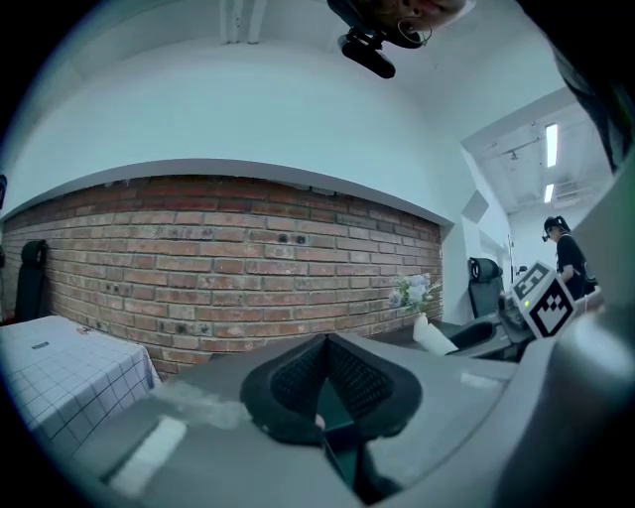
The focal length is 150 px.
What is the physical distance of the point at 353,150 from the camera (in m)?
0.554

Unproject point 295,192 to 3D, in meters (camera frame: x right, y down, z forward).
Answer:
(-0.106, -0.270, 0.591)

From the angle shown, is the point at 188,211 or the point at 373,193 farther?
the point at 373,193

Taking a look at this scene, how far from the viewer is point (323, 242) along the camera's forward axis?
616mm

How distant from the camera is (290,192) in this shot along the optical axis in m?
0.584

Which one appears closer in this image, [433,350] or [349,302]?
[433,350]

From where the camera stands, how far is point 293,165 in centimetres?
45.6

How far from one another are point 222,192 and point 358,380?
660 mm

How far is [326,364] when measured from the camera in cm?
9.9

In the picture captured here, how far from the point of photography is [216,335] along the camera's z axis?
0.437 meters

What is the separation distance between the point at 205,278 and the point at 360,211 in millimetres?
712

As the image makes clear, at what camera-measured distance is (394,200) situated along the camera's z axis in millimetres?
651

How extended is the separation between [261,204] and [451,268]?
1.227 metres

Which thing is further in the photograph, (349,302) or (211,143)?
(349,302)

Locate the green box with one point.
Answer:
(339, 442)

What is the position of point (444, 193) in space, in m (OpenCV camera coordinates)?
(0.845, -0.437, 0.809)

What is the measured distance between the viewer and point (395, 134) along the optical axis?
2.242 ft

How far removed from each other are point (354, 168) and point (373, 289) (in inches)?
21.38
